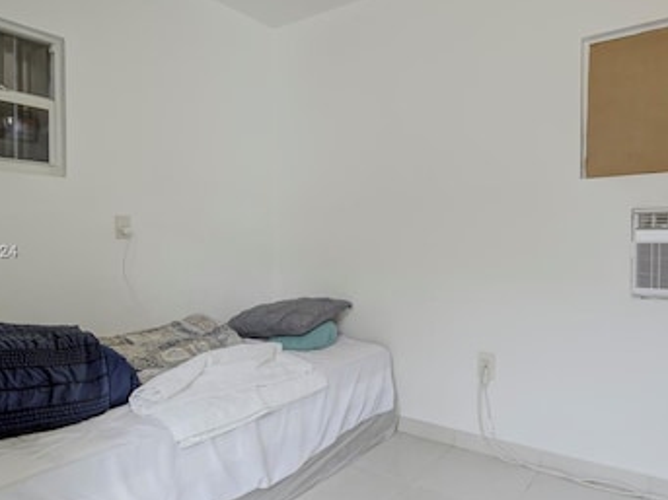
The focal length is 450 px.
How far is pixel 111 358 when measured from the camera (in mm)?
1691

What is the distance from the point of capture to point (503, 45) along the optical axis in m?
2.12

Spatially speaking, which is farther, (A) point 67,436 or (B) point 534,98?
(B) point 534,98

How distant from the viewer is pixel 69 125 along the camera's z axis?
2274 mm

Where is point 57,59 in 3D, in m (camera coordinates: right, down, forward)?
(-1.24, -0.88, 2.28)

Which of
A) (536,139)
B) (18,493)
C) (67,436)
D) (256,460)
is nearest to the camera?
(18,493)

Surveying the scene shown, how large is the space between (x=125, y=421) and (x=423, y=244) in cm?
156

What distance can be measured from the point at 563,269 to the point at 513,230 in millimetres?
298

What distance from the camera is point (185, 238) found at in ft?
8.91

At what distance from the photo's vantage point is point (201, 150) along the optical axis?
2.78 metres

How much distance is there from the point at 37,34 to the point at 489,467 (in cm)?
285

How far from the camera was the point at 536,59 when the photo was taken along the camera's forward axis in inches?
79.3

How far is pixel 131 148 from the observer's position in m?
2.48

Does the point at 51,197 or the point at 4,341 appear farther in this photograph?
the point at 51,197

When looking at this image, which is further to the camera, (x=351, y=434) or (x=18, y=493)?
(x=351, y=434)

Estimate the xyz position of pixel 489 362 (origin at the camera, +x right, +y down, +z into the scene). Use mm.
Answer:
(793, 561, 2158)

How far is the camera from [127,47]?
8.12 ft

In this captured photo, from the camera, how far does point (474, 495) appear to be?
1.83 m

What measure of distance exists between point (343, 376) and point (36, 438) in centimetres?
114

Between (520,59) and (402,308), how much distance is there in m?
1.41

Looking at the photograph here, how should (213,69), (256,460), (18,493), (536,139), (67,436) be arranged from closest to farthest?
(18,493), (67,436), (256,460), (536,139), (213,69)

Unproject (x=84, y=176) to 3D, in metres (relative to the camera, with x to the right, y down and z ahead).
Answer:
(-1.14, -0.35, 2.32)

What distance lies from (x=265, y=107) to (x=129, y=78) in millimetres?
887
